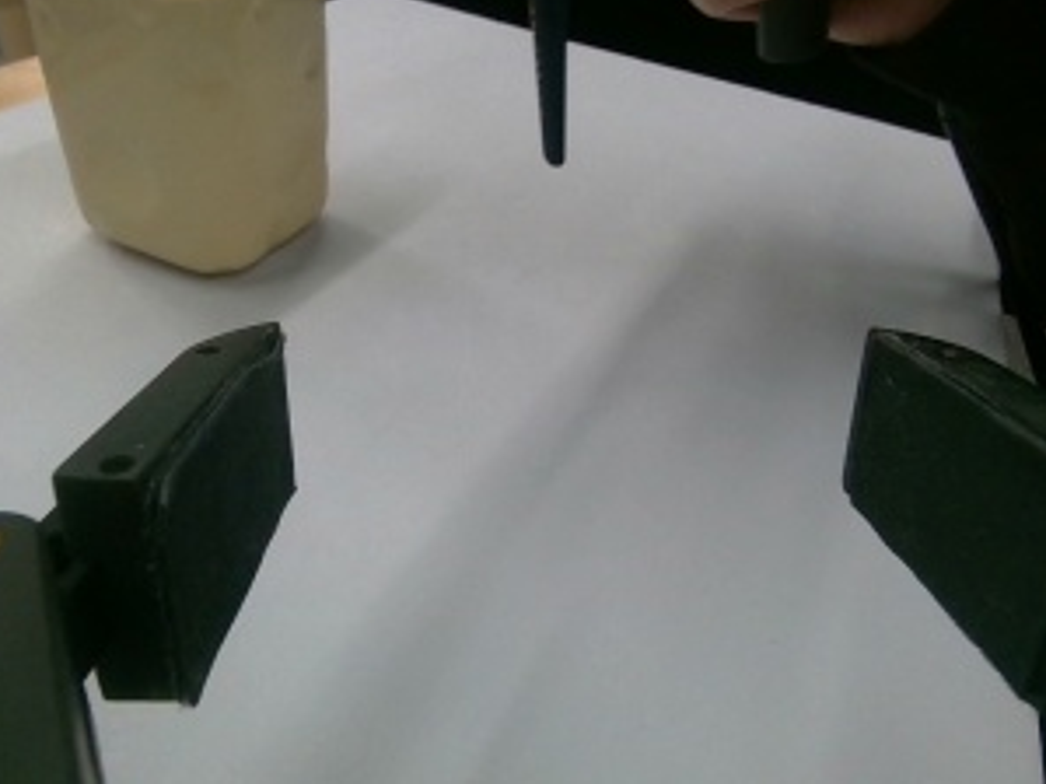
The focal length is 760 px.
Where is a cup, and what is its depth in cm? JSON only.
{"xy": [183, 103], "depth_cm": 25.5}
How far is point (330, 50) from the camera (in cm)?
50.8
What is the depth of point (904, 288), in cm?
36.2
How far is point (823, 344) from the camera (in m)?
0.322
